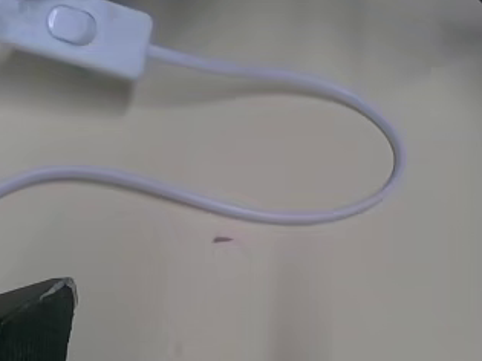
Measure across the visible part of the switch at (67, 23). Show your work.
True size ≈ 1.8 cm
Edges: (47, 17), (95, 33)
Size in pixels = sqrt((95 - 47)^2 + (33 - 17)^2) = 51 px
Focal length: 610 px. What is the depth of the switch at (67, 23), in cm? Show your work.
Depth = focal length * true size / size in pixels = 610 * 1.8 / 51 = 21.5 cm
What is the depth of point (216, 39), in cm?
27.8
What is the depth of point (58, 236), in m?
0.198
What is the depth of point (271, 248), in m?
0.211
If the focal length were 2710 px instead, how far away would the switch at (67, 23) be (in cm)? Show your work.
Depth = focal length * true size / size in pixels = 2710 * 1.8 / 51 = 95.6 cm
